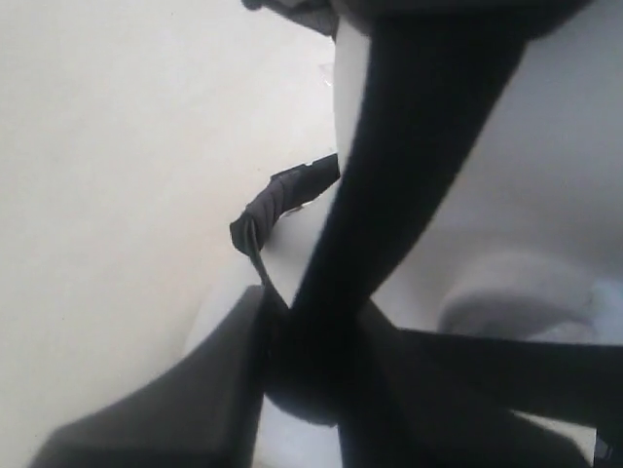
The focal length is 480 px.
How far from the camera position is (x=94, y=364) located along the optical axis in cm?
30.5

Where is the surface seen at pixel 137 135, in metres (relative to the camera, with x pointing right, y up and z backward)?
(-0.142, 0.063, -0.397)

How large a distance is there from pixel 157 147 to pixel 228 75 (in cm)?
11.5

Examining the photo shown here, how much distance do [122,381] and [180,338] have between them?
0.044 metres

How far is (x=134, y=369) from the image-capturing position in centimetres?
31.2

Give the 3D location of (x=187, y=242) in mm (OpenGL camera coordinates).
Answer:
(-94, -23, -368)

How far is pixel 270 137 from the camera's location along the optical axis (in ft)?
1.470

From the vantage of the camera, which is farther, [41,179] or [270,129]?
[270,129]

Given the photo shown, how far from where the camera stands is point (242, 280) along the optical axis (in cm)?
36.7

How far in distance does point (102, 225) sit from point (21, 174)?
2.64 inches

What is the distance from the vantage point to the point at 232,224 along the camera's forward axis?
1.104ft

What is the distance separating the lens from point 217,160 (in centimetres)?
41.5

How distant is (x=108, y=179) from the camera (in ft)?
1.211

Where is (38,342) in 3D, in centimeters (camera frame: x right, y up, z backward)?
(-16.8, -8.1, -29.9)

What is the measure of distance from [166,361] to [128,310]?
0.044 m

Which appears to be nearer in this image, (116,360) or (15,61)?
(116,360)

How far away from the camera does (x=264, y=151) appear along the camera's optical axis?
1.438 ft

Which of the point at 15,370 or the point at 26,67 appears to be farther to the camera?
the point at 26,67

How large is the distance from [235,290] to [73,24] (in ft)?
0.920

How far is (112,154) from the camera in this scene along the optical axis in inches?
15.00

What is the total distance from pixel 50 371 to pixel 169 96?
24.4 centimetres
